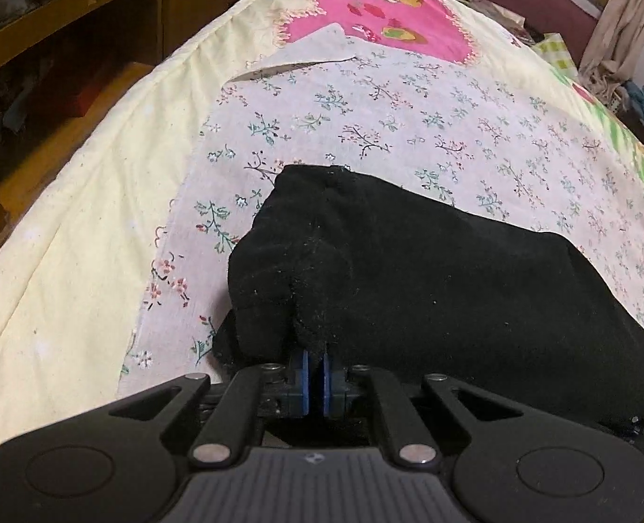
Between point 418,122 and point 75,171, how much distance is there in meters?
0.345

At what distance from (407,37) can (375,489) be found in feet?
2.081

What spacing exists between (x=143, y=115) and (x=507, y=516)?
0.339 m

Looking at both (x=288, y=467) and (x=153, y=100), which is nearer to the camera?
(x=288, y=467)

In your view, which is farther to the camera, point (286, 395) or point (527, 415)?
point (286, 395)

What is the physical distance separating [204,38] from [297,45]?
0.119 m

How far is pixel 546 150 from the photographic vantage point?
0.430 m

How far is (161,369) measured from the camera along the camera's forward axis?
18.6 centimetres

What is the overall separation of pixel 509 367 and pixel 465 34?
2.132ft

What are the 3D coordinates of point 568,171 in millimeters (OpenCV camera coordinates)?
(376, -137, 424)

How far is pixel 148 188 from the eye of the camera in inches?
9.21

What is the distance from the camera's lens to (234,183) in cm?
25.9

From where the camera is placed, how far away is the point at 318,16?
0.456 meters

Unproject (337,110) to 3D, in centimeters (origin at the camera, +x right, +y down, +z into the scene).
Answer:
(1.7, -15.6, 33.7)

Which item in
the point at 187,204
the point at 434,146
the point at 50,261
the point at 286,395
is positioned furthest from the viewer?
the point at 434,146

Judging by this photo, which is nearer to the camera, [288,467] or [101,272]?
[288,467]

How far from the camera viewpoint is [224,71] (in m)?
0.323

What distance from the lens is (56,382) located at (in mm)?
149

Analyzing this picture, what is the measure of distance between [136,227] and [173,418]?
0.616 ft

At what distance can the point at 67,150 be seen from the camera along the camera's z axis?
25.46 inches

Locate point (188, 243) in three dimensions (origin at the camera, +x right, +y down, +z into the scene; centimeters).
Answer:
(-9.0, -1.2, 22.6)

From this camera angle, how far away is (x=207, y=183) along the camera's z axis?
0.252 m

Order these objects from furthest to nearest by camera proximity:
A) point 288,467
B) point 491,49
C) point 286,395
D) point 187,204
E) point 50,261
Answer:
point 491,49
point 187,204
point 50,261
point 286,395
point 288,467
